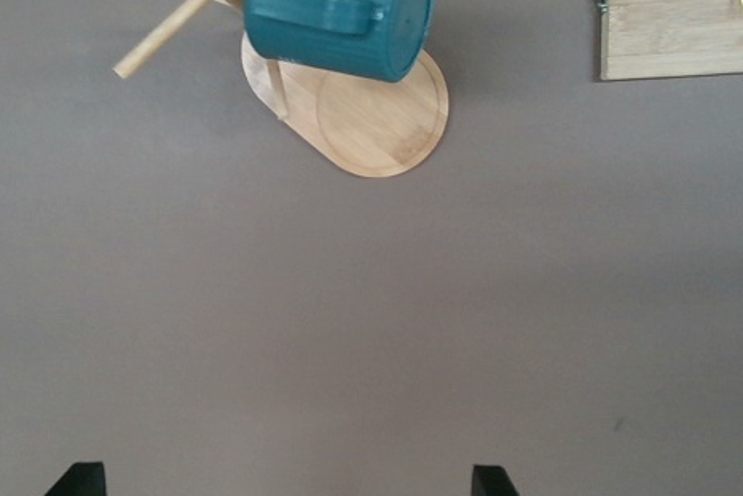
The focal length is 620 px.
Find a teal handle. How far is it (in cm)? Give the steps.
Position in the image: (324, 13)
Edge pixels: (256, 0), (371, 20)
Size in pixels = √((371 − 256)² + (20 − 0)²) = 117 px
True size ≈ 6.8 cm
Depth = focal length × true size / size in pixels = 620 × 6.8 / 117 = 36.0 cm
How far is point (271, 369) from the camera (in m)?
0.679
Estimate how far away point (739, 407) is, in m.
0.651
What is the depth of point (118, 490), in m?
0.723
